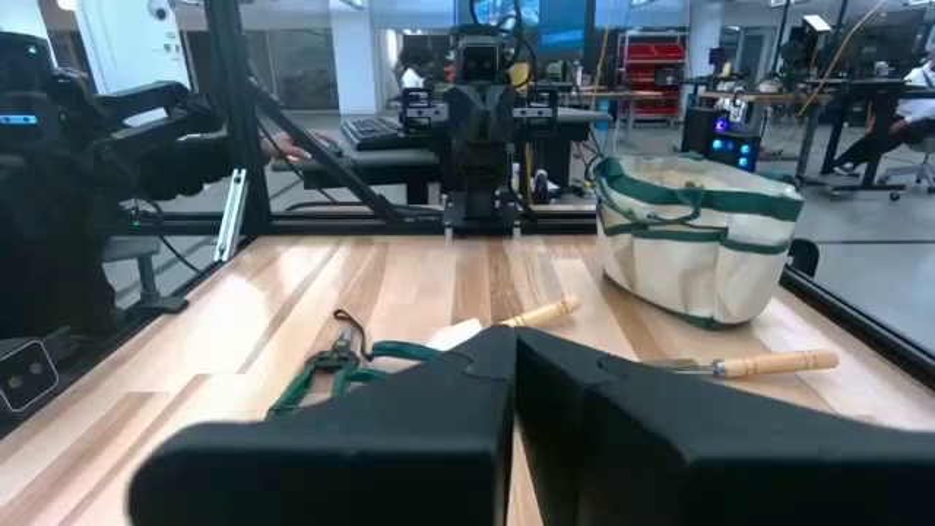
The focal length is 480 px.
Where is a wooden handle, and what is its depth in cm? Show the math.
Position in the image: (791, 363)
Edge pixels: (716, 370), (838, 357)
Size in pixels = √((838 − 716)² + (370 − 357)²) = 123 px
True size ≈ 10.3 cm
Distance from the camera = focal length × true size ÷ size in pixels = 480 × 10.3 ÷ 123 = 40.2 cm
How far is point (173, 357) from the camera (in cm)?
43.5
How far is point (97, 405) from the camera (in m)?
0.372
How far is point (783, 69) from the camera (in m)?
3.927
